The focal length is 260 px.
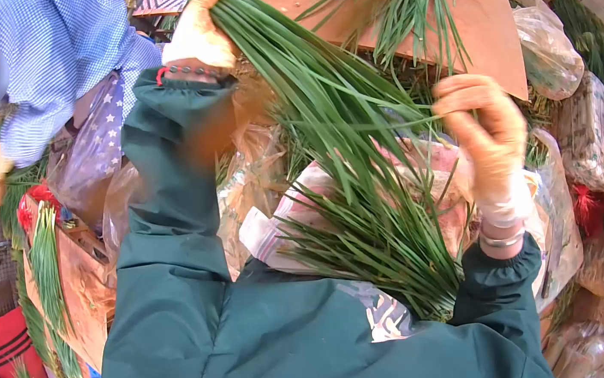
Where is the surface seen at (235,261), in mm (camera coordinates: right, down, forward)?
(-163, 177, 615)

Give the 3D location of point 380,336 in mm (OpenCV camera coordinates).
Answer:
(85, 158, 243)

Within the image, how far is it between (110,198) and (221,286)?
1.752 ft

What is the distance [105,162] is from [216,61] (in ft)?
1.750

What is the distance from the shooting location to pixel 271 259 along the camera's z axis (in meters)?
0.426

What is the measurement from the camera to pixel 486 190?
0.202 meters

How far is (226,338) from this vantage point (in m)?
0.207

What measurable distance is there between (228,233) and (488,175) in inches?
21.44

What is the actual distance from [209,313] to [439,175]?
1.250 ft

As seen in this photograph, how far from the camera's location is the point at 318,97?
0.239 metres

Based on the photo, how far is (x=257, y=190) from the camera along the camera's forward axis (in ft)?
2.105

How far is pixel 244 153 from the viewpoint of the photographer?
638mm

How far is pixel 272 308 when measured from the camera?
0.245 meters

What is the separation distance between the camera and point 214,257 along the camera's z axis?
0.942 feet

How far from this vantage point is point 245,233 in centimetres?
48.9

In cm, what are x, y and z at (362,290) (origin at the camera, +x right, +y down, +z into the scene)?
(7.3, 12.1, 29.4)
